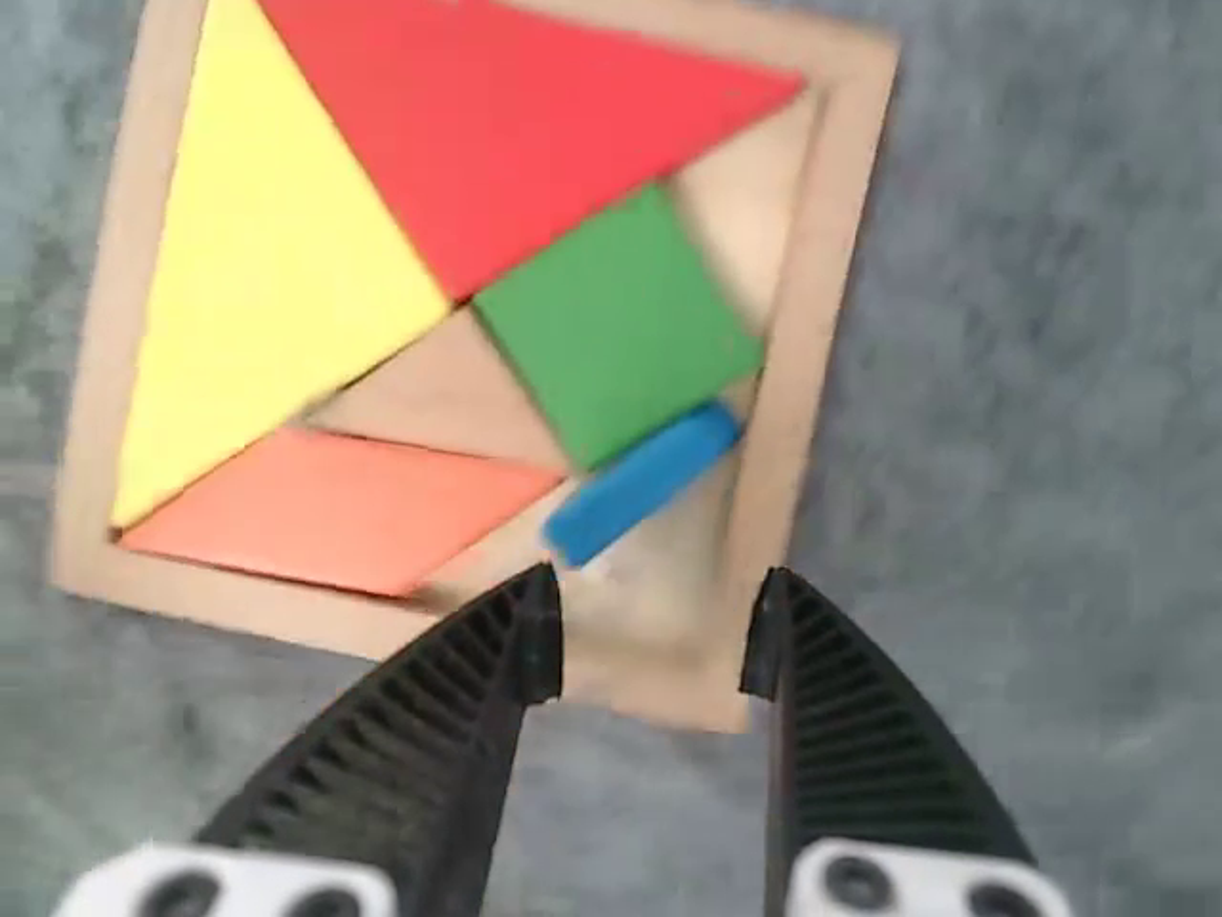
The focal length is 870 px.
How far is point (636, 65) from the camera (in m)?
0.153
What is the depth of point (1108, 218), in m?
0.151
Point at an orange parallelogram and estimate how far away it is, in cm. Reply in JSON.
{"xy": [344, 507], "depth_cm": 16.0}
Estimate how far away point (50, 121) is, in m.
0.160
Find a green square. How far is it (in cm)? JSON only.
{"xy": [615, 325], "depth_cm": 15.5}
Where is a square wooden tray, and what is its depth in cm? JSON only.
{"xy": [835, 287], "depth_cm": 15.3}
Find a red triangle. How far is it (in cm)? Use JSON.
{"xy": [506, 125], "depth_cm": 15.5}
